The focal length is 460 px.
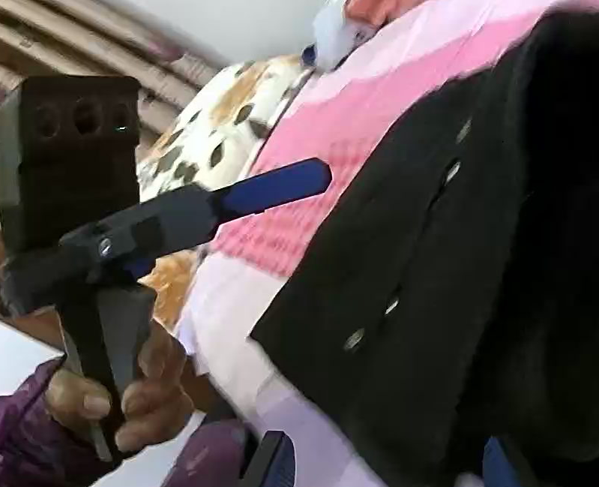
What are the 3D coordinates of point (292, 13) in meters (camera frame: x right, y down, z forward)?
(-0.039, -0.544, 0.998)

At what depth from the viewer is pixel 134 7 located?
1248 mm

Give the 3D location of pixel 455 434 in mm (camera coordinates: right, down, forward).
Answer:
(50, 62, 135)

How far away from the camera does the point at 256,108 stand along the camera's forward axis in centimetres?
90.7

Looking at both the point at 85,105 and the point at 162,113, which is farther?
the point at 162,113

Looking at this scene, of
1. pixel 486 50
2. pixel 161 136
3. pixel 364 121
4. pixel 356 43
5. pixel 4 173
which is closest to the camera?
pixel 4 173

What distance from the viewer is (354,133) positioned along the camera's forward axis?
0.521m

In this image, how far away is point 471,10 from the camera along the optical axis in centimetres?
44.0

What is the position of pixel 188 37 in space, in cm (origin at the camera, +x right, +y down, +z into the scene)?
(-36.0, -63.7, 130.0)

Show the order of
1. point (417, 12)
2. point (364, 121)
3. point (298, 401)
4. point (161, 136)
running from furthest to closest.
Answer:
point (161, 136) → point (417, 12) → point (364, 121) → point (298, 401)

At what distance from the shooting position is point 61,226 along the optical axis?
8.71 inches

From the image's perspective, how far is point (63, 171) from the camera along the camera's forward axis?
21.9cm

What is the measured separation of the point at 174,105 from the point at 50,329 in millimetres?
790

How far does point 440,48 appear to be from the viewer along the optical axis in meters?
0.450

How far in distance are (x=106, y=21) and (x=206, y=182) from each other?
0.762 m

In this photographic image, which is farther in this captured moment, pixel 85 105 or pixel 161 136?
pixel 161 136

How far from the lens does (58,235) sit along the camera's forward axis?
219 mm

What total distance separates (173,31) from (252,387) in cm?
126.7

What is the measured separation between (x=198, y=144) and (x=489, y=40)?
0.751 meters

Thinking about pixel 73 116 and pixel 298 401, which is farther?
pixel 298 401

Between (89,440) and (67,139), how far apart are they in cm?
18.1

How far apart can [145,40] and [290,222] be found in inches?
41.26

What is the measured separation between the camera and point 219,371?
1.535 ft
